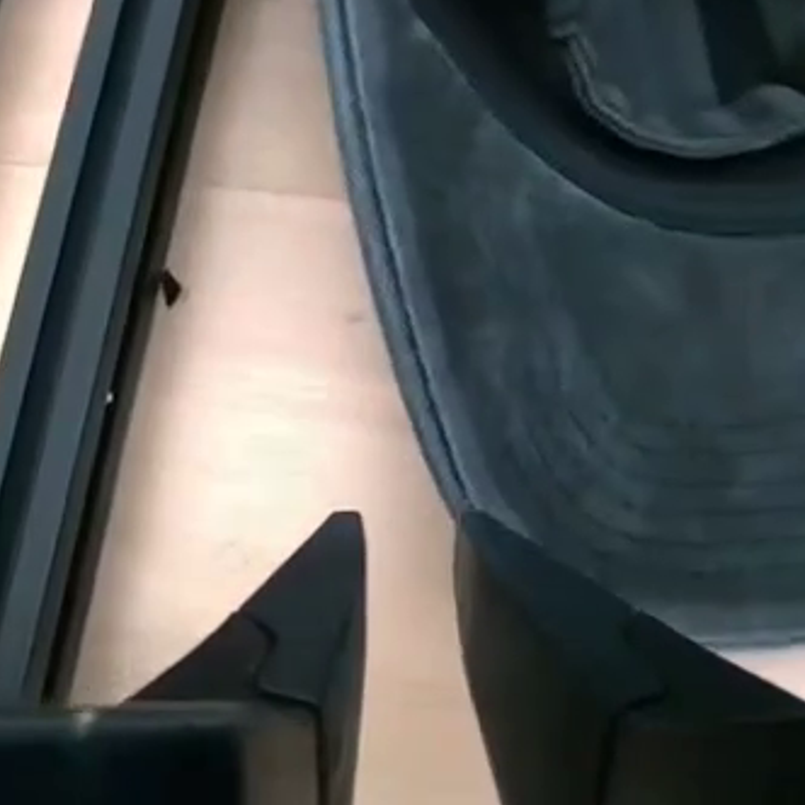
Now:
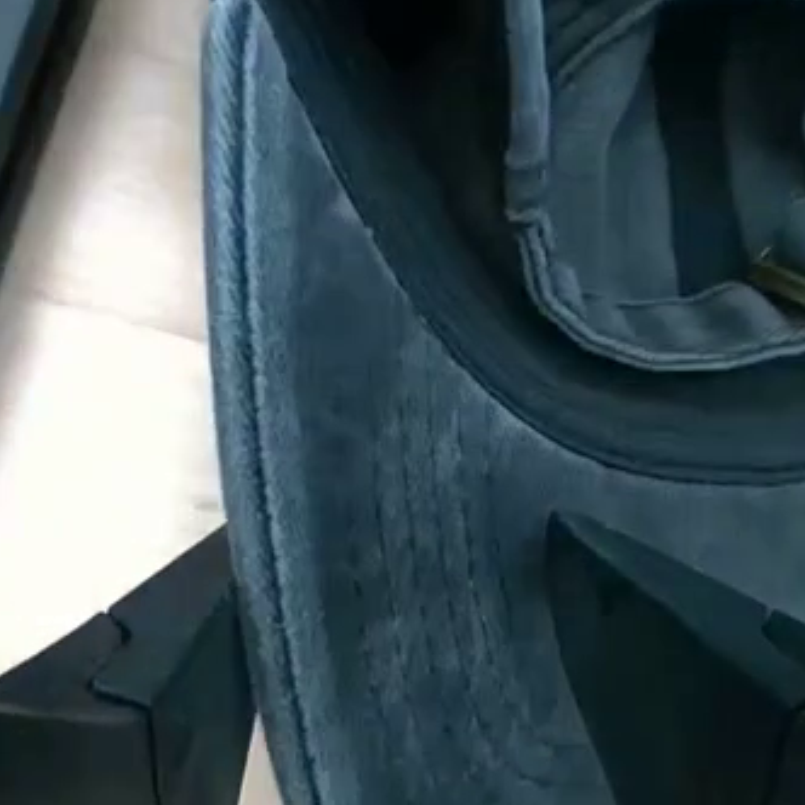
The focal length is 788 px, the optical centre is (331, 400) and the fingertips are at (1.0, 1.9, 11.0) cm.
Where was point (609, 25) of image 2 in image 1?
out of view
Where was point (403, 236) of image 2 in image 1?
[468, 51]
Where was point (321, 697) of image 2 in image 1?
[438, 359]
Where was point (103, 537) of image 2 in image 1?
[278, 350]
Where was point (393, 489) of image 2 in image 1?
[482, 229]
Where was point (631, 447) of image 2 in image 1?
[685, 212]
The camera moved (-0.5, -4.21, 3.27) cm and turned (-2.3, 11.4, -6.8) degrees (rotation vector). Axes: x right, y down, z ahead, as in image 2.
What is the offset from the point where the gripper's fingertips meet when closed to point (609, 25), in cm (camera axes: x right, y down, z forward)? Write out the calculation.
In image 1: out of view, so can't triangulate
Depth by eye ~ 12.3 cm
Right of the camera = (x - centre x) * depth / focal length = (609 - 331) * 12.3 / 788 = 4.3 cm
Down from the camera = (y - centre y) * depth / focal length = (25 - 400) * 12.3 / 788 = -5.9 cm
Offset = (right, down, depth) - fingertips = (4.3, -5.9, 12.3) - (1.0, 1.9, 11.0) = (3.3, -7.8, 1.3) cm
If I closed now, would that point be between the fingertips? no
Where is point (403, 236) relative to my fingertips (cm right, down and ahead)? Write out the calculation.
In image 1: (468, 51)
Lens distortion: small
Corrected for the turn = (468, 51) rotated by (2.3, -11.4, 6.8) degrees = (353, 29)
Parallax in y = 29 - 236 = -207 px
Pixels from centre = 29 - 400 = -371 px
Depth = (focal length * move down - pixels from centre * move ahead) / parallax = (788 * (-4.21) - (-371) * 3.27) / (-207) = (-3317.48 - (-1213.17)) / (-207) = -2104.31 / (-207) = 10.2 cm
Right of the camera = (x - centre x) * depth / focal length = (403 - 331) * 10.2 / 788 = 0.9 cm
Down from the camera = (y - centre y) * depth / focal length = (236 - 400) * 10.2 / 788 = -2.1 cm
Offset = (right, down, depth) - fingertips = (0.9, -2.1, 10.2) - (1.0, 1.9, 11.0) = (-0.1, -4.0, -0.8) cm
If I closed now, would that point be between the fingertips? no
